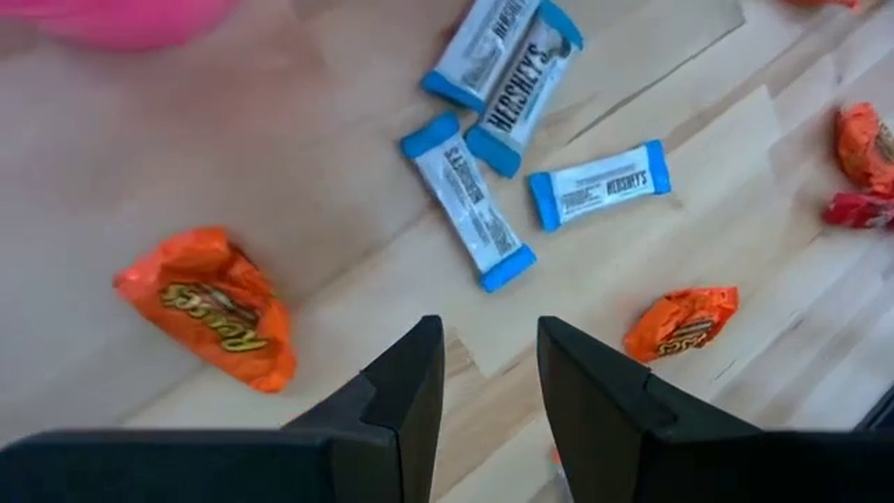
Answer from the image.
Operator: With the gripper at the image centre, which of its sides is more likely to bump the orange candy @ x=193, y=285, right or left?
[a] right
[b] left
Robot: b
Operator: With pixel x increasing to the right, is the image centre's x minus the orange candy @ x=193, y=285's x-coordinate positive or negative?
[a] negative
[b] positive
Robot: b
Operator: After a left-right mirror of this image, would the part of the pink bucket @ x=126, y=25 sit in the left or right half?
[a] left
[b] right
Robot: b
